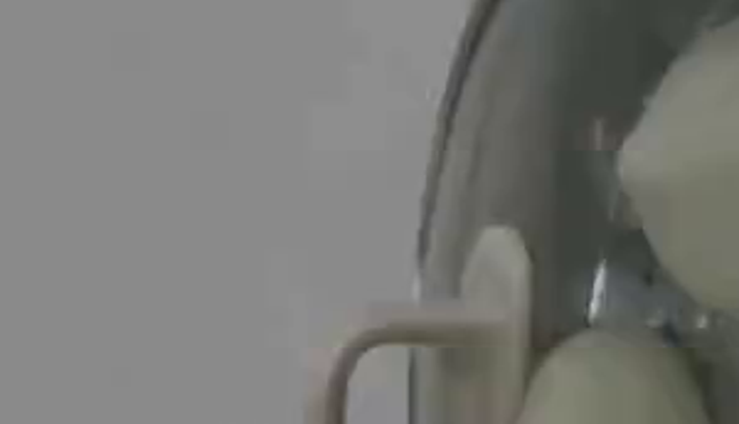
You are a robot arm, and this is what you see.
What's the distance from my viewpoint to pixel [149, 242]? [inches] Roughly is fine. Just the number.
18
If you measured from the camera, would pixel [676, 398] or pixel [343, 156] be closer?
pixel [676, 398]
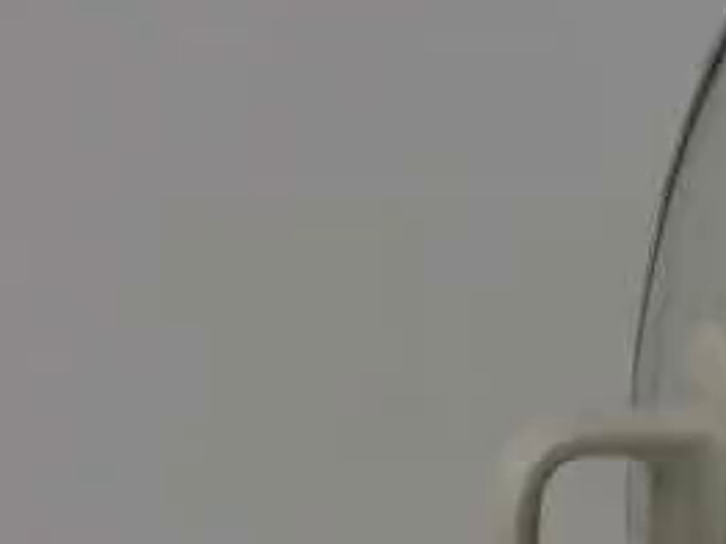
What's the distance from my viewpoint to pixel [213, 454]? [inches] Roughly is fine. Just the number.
20
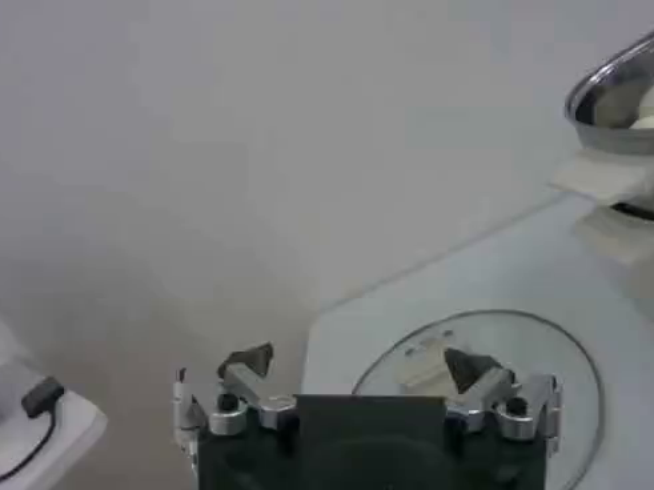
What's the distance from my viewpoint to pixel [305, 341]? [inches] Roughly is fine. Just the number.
32
